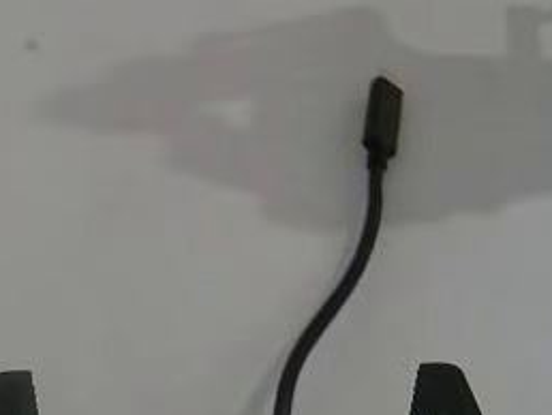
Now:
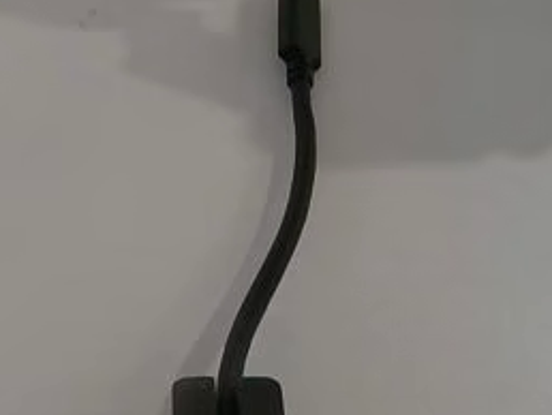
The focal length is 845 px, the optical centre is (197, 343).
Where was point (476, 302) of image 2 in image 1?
[446, 337]
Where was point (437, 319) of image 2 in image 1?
[415, 352]
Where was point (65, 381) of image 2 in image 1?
out of view
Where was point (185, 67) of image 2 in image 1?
[208, 163]
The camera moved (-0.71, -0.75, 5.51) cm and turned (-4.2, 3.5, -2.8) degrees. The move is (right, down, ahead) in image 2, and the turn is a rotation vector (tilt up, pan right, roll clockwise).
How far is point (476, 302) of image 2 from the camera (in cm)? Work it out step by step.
In image 1: (446, 337)
Lens distortion: small
Without the rotation = (446, 337) rotated by (4.2, -3.5, 2.8) degrees = (393, 286)
Disparity in x = 393 − 476 = -83 px
Pixels from centre = 393 − 197 = 196 px
Depth = (focal length × move right − pixels from centre × move ahead) ÷ disparity = (845 × (-0.71) − 196 × 5.51) ÷ (-83) = (-599.95 − 1079.96) ÷ (-83) = -1679.91 ÷ (-83) = 20.2 cm
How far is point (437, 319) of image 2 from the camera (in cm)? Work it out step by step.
In image 1: (415, 352)
Lens distortion: small
Without the rotation = (415, 352) rotated by (4.2, -3.5, 2.8) degrees = (362, 300)
Disparity in x = 362 − 437 = -75 px
Pixels from centre = 362 − 197 = 165 px
Depth = (focal length × move right − pixels from centre × move ahead) ÷ disparity = (845 × (-0.71) − 165 × 5.51) ÷ (-75) = (-599.95 − 909.15) ÷ (-75) = -1509.1 ÷ (-75) = 20.1 cm
